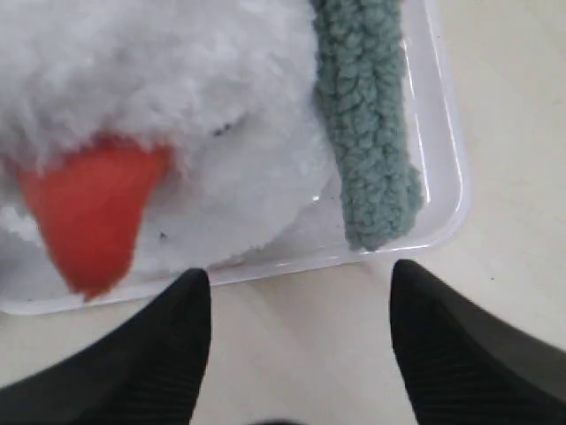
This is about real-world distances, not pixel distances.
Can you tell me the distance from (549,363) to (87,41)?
0.286 feet

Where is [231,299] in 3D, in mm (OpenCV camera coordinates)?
(-27, 56, 234)

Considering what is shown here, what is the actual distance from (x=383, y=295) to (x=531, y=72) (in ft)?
0.481

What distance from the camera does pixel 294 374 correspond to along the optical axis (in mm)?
233

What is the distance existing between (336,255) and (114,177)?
17.1 cm

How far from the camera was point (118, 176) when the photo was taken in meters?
0.079

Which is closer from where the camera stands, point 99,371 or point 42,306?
point 99,371

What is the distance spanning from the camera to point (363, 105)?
4.06 inches

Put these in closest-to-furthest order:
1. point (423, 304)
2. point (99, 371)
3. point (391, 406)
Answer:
point (99, 371), point (423, 304), point (391, 406)

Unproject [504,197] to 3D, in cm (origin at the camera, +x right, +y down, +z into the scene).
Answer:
(12.0, 0.1, 23.7)

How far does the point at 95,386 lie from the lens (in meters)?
0.062

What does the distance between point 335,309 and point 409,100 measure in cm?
12.0

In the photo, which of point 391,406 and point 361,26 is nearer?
point 361,26

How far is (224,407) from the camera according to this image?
23.3 centimetres

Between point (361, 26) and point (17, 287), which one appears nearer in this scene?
point (361, 26)

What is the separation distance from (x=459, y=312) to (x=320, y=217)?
0.496ft

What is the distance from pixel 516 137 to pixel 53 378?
244 millimetres

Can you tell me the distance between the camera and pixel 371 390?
23.1cm

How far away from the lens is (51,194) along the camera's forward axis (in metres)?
0.076

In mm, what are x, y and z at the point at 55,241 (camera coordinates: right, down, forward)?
(-39, 8, 76)

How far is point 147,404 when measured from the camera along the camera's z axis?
72 millimetres

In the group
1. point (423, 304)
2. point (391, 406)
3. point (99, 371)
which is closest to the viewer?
point (99, 371)

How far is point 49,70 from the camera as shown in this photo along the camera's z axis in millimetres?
68
